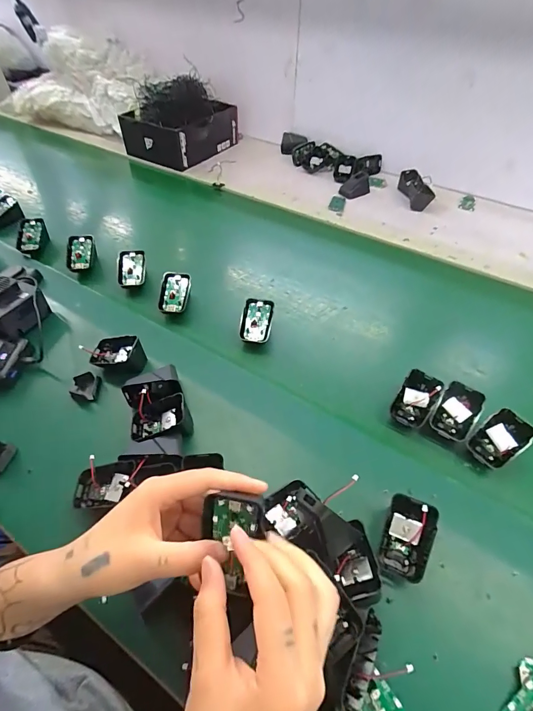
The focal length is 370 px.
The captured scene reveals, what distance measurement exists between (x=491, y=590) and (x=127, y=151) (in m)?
1.110

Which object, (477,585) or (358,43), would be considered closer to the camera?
(477,585)

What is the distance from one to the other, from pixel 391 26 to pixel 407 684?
1.217 meters

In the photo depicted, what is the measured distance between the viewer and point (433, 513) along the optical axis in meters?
0.344

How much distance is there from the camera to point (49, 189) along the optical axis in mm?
1180

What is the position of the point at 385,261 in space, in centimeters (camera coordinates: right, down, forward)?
(21.4, -17.0, 66.2)

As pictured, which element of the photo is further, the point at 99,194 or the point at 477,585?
the point at 99,194

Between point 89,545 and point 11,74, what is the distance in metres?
1.621

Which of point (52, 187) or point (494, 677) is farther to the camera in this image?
point (52, 187)

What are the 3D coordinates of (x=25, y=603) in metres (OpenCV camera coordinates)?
(-0.171, 0.175, 0.260)

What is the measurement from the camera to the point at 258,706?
0.600 ft

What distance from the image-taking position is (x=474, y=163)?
1227 millimetres

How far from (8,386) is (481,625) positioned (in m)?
0.582

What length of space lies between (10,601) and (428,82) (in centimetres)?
139.7

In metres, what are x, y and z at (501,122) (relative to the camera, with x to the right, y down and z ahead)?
(0.746, -0.738, 1.161)

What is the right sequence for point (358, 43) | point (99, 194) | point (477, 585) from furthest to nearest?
point (99, 194) > point (358, 43) > point (477, 585)

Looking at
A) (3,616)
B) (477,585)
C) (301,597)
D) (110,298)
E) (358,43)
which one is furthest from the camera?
(358,43)

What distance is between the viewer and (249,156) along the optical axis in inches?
38.55

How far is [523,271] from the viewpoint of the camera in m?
0.666

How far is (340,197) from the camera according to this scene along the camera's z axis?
0.828 m

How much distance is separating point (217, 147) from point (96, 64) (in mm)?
403

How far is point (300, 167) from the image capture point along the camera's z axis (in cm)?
90.6

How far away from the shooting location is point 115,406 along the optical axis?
47.2cm
